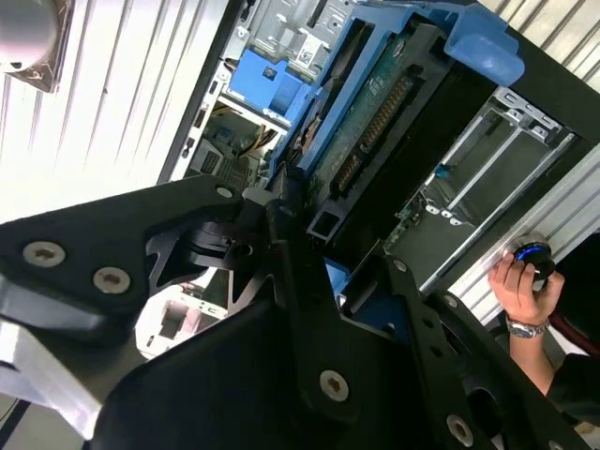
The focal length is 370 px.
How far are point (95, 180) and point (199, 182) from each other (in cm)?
55.5

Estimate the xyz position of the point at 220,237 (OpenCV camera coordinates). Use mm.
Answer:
(-23, 4, 110)

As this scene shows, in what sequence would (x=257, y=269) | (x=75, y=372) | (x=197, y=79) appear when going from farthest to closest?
(x=197, y=79), (x=257, y=269), (x=75, y=372)

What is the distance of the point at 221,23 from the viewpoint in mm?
306

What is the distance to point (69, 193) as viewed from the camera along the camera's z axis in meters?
0.59

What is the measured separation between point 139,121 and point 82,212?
1.653 feet

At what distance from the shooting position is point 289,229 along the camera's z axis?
105 mm

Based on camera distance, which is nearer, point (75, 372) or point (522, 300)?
point (75, 372)

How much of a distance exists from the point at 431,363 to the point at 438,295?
43 millimetres

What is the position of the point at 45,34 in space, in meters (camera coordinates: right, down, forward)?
(-0.302, -0.226, 0.440)

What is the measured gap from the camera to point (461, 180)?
1.681 ft

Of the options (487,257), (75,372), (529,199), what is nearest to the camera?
(75,372)

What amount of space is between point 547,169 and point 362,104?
34.1 centimetres

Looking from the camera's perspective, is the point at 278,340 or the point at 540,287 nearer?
the point at 278,340

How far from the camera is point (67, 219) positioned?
7.4cm

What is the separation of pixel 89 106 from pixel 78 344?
548mm

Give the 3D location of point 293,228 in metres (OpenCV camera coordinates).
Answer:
(-0.001, 0.001, 0.107)

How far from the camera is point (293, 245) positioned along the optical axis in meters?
0.10

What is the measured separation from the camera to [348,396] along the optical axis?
6.4cm

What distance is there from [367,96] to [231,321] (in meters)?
0.08

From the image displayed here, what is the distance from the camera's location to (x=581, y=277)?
868mm

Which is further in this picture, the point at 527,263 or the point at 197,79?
the point at 527,263

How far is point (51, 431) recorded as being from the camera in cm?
143.3
